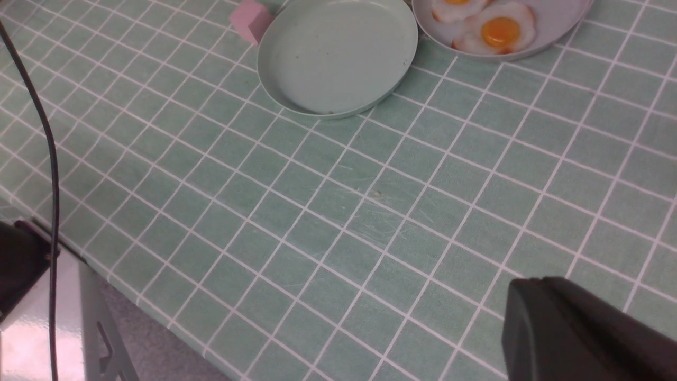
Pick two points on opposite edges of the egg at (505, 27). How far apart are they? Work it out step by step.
Actual size ≈ 8.3 cm
Endpoints: (454, 37), (534, 23)
Size in pixels = √((534 − 454)² + (37 − 23)²) = 81 px
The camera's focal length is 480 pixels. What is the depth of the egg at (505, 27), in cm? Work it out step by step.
Distance from the camera = focal length × actual size / size in pixels = 480 × 8.3 / 81 = 49.2 cm
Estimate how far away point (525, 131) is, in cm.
46.7
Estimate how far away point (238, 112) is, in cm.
57.1
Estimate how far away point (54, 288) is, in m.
0.511
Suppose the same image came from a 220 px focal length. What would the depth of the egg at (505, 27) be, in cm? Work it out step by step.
Distance from the camera = focal length × actual size / size in pixels = 220 × 8.3 / 81 = 22.5 cm
